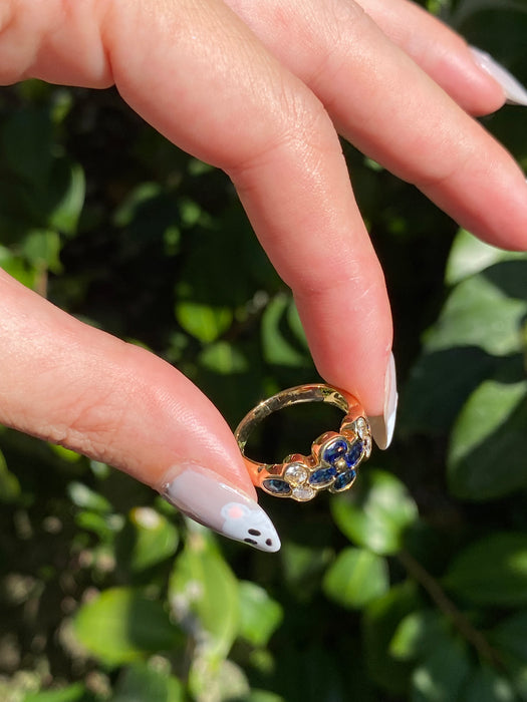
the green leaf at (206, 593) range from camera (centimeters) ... 26.1
